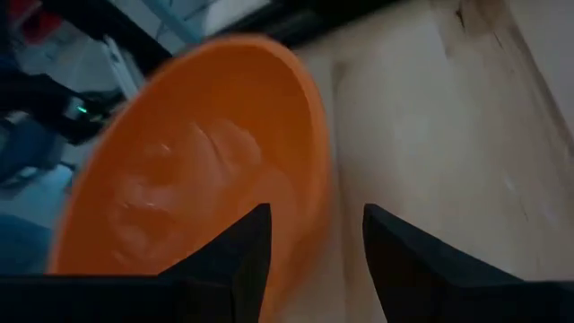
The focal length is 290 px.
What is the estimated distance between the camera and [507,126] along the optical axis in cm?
17.2

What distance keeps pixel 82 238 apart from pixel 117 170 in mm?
53

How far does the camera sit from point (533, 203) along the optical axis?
0.151m

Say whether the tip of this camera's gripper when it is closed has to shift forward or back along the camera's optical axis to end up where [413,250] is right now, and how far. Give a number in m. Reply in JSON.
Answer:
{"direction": "back", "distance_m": 0.040}

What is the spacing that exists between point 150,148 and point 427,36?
235 mm

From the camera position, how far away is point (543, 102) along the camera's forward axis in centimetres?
16.7

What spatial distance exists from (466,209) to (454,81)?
0.299ft

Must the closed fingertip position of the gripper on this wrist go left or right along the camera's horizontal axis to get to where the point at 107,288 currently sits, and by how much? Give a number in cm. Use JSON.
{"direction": "left", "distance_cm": 3.2}

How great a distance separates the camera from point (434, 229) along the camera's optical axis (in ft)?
0.554

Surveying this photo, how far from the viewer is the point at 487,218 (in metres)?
0.158

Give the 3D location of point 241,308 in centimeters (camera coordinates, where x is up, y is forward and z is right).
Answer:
(-3.4, 6.7, -1.1)

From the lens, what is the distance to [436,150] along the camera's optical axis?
0.614 ft

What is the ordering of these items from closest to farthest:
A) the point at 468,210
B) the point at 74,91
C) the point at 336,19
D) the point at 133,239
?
the point at 468,210 → the point at 133,239 → the point at 336,19 → the point at 74,91

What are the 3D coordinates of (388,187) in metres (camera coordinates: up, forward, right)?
(-0.017, 0.192, 0.067)

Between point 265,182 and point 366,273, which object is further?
point 265,182

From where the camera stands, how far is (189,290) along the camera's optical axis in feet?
0.130

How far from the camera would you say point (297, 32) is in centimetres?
28.8

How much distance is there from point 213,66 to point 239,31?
149mm

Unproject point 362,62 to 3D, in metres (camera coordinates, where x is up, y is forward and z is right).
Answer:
(0.085, 0.247, 0.064)

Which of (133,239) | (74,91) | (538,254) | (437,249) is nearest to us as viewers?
(437,249)

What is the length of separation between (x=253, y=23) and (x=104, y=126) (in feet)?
0.996

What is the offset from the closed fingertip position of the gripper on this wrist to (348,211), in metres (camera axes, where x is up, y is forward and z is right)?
(-0.015, 0.090, 0.031)

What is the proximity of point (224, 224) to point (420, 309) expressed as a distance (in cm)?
17.6

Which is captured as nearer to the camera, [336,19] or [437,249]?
[437,249]

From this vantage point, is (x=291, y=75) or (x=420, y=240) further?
(x=291, y=75)

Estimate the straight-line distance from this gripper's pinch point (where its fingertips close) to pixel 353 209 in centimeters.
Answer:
9.6

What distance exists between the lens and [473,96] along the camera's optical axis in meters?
0.189
